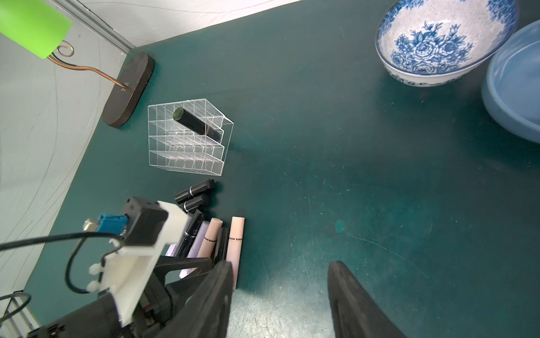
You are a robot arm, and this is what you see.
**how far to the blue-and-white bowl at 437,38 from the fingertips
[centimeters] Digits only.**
31.1

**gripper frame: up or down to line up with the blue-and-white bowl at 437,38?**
up

